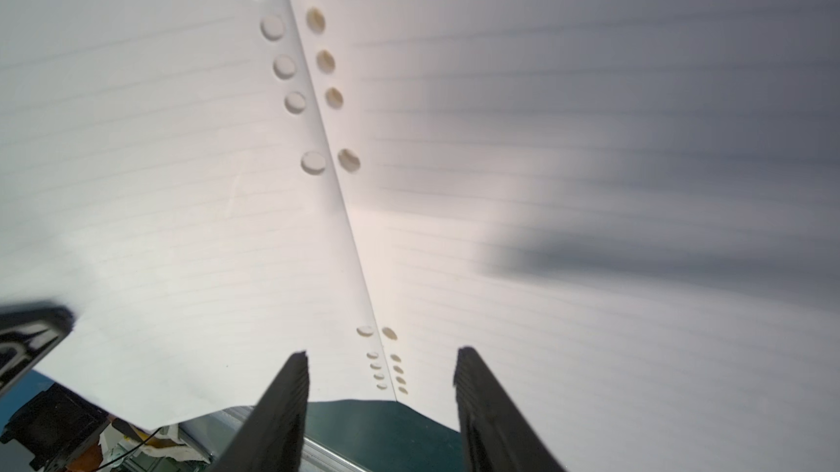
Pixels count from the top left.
(1) From which side of the photo should a sideways-moving cover start so that the notebook stays visible longer than the white page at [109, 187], right or left?
Solution: Left.
(2) To move the view from the white page over to the notebook, should the frame pan left or right?
Solution: Right.
